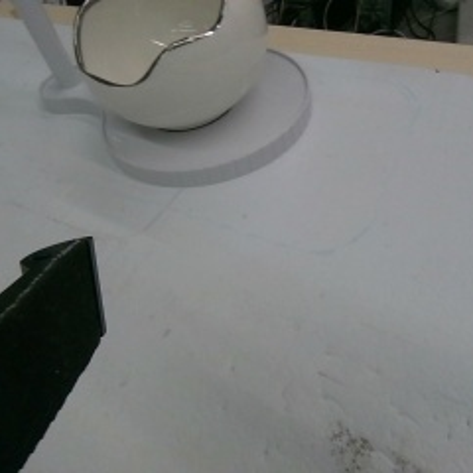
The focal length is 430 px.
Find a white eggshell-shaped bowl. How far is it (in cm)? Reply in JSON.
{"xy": [170, 54], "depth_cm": 24.6}
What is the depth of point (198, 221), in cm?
27.9
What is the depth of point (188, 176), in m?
0.295
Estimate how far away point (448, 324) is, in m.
0.212
